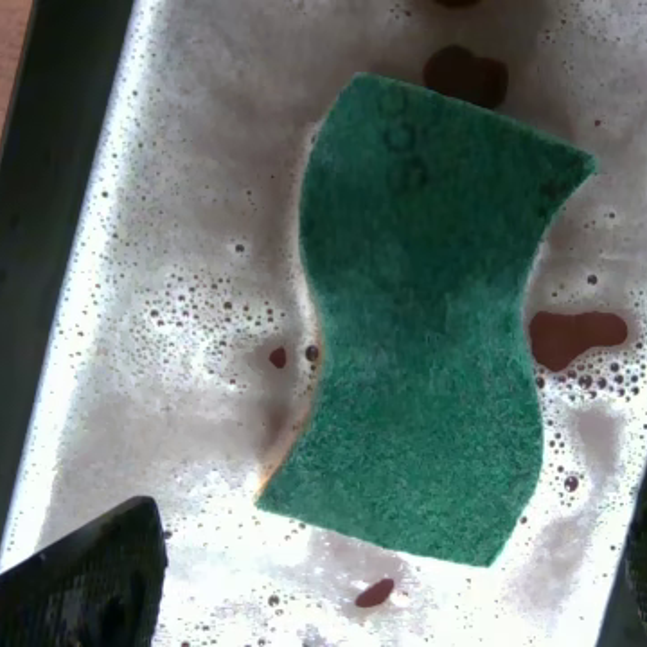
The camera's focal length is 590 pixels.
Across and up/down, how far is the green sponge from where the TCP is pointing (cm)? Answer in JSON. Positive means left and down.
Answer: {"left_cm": -0.7, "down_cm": -0.8}
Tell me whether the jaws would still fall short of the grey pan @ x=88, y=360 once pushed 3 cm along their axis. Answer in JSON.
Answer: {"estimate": true}
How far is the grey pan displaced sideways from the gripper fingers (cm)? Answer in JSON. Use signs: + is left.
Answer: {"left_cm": 8.4}
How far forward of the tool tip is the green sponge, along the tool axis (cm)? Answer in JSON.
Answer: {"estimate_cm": 6.1}
